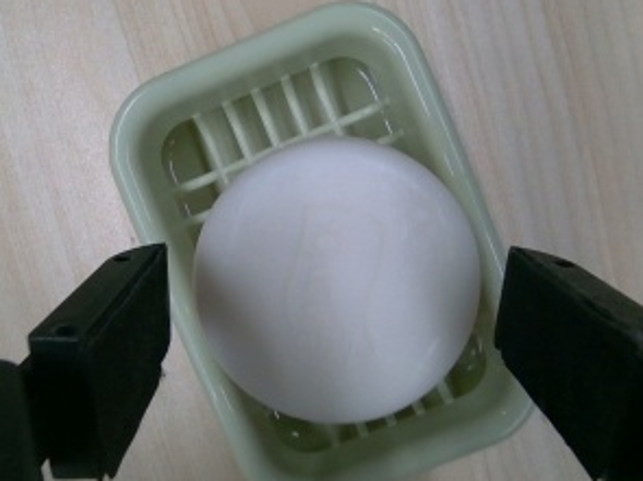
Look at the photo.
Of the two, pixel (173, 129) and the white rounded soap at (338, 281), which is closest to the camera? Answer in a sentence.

Measured from the camera, the closer of pixel (173, 129) and the white rounded soap at (338, 281) is the white rounded soap at (338, 281).

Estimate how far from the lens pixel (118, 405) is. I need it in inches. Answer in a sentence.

Pixel (118, 405) has a depth from the camera of 2.8 in.

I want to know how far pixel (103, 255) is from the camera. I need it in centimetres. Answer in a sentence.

The camera sees pixel (103, 255) at a depth of 14.8 cm.

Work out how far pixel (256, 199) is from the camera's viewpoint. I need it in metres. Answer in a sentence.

The estimated depth of pixel (256, 199) from the camera is 0.100 m.

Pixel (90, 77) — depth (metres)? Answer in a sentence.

From where the picture was taken, pixel (90, 77) is about 0.143 m away.

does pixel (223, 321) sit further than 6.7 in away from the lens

nope

